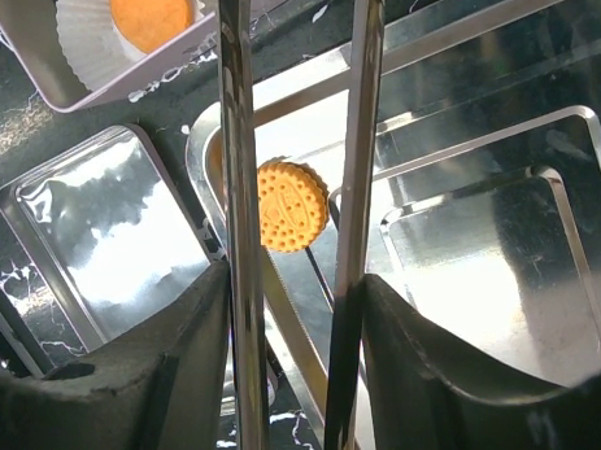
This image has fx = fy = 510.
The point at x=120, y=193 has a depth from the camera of 305 mm.
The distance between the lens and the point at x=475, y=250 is 259 mm.
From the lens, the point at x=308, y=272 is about 289 mm away.
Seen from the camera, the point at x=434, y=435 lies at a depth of 66 mm.
